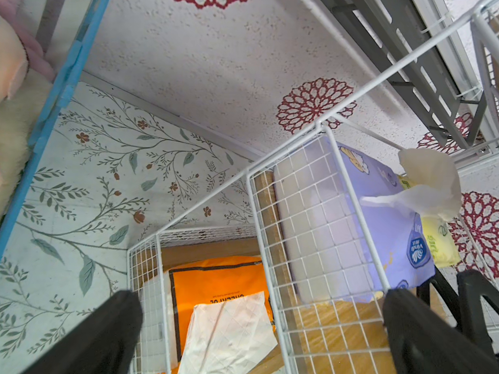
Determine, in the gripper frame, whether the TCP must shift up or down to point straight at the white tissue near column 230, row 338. down
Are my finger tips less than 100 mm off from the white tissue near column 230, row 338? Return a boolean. false
